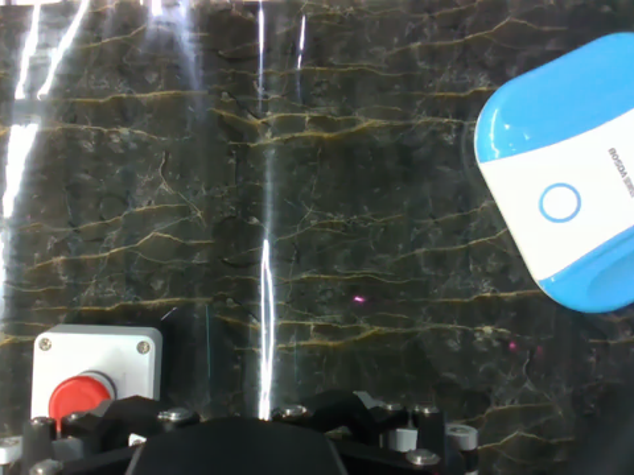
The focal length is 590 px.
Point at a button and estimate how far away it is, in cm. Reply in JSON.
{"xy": [562, 202], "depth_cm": 39.8}
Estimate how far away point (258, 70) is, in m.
0.423
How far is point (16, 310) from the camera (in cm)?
42.0
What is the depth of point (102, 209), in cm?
42.0
